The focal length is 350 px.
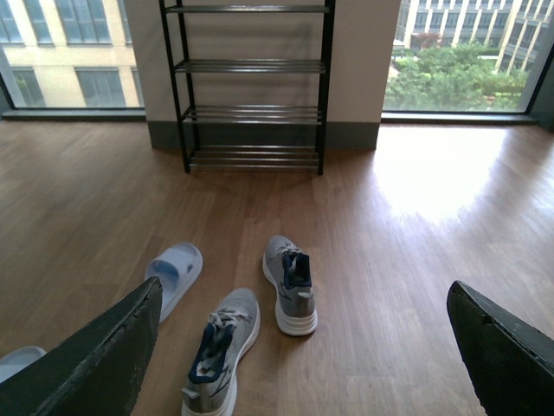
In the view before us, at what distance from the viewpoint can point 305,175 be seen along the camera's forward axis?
1.276 m

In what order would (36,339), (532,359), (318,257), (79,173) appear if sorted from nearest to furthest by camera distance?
(532,359) < (36,339) < (318,257) < (79,173)

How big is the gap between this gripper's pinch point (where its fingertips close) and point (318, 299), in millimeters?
689

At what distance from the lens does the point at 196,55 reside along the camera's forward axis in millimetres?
1294

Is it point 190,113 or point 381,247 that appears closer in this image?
point 381,247

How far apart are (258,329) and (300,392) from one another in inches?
5.90

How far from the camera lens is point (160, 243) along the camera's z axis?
3.029 feet

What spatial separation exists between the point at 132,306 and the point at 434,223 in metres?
1.055

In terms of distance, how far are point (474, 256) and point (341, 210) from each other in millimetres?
382

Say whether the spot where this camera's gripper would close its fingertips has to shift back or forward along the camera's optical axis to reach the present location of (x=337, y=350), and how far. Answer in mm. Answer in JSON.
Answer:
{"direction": "forward", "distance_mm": 556}

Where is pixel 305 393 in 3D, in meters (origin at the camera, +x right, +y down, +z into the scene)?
(0.049, 0.310, 0.588)

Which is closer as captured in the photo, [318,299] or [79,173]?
[318,299]

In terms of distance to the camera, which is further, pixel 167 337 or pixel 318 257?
pixel 318 257

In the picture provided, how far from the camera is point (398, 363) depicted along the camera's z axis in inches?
25.03

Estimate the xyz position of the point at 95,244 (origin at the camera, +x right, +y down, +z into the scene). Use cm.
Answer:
(-48.5, 8.7, 91.6)

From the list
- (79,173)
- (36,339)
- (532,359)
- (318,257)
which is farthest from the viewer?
(79,173)

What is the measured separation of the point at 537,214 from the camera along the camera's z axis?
41.58 inches

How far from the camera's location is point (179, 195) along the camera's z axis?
114.4cm

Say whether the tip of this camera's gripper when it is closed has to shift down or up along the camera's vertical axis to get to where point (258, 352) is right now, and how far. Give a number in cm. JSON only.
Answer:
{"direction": "down", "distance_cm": 24.4}

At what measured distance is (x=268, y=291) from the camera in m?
0.782

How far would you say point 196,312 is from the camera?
0.729 m

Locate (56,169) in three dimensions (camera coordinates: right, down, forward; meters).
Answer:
(-0.845, -0.163, 1.310)

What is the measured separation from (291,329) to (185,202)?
1.939 ft

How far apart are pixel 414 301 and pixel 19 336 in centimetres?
82.1

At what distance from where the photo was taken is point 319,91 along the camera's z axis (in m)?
1.369

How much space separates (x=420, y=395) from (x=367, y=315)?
0.590 feet

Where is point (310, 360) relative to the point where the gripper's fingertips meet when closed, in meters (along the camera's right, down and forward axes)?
(0.054, 0.255, 0.539)
